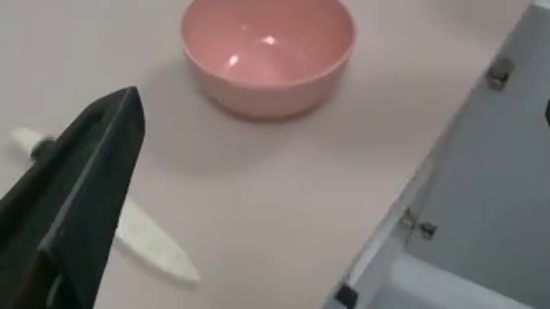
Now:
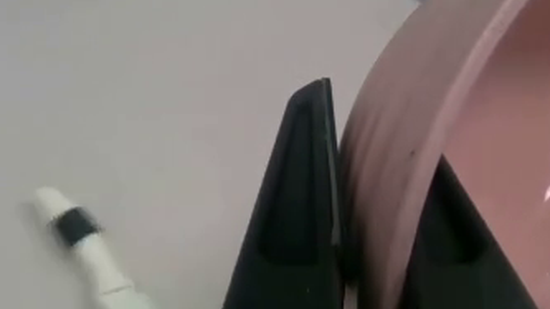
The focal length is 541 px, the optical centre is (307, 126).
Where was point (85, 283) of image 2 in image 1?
hidden
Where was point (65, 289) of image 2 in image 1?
hidden
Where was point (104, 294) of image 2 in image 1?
hidden
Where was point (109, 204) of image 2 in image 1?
hidden
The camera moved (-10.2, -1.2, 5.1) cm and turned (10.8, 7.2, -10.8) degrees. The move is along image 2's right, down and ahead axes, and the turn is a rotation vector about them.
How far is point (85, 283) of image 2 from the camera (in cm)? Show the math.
Match in image 1: hidden, so can't triangulate
Depth by eye ≈ 31.2 cm
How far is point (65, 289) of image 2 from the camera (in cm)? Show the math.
Match in image 1: hidden, so can't triangulate
Depth by eye ≈ 30.4 cm
